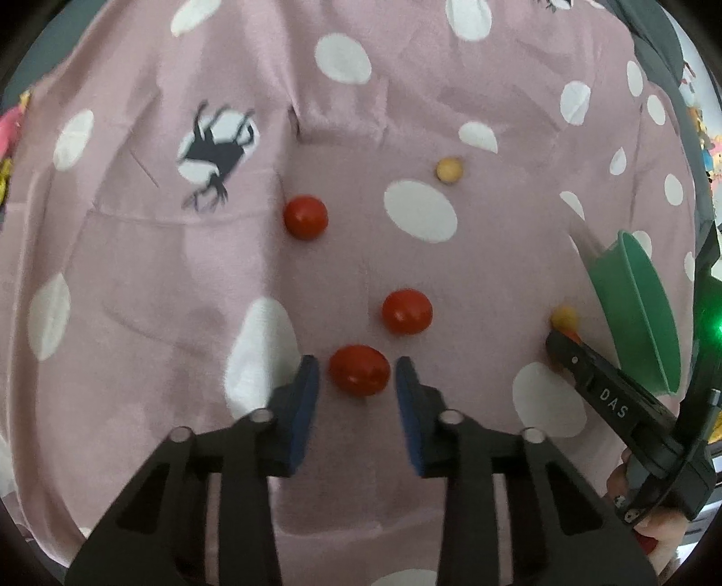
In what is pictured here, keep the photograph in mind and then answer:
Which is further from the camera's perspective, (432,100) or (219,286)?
(432,100)

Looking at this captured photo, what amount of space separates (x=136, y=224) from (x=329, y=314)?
0.514ft

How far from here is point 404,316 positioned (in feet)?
0.49

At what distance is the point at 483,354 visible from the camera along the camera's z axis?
175 mm

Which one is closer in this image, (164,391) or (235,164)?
(164,391)

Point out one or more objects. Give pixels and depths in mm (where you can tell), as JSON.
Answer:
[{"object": "pink cloth", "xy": [136, 280], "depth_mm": 131}, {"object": "bowl", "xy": [641, 307]}, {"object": "red tomato", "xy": [359, 370], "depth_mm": 130}]

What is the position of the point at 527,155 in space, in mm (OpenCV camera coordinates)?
(241, -203, 312)

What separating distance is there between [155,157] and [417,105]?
0.27 m

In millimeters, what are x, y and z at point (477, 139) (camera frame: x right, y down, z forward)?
(150, -201, 296)

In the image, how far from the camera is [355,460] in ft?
0.40

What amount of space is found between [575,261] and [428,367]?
196 mm

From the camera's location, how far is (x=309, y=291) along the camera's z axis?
0.531ft

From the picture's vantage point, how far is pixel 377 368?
132 millimetres

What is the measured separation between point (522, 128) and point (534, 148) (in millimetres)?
40

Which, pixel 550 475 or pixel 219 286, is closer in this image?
pixel 550 475

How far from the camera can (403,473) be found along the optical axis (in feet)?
0.41

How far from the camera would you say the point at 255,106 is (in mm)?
185

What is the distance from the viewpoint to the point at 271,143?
173mm
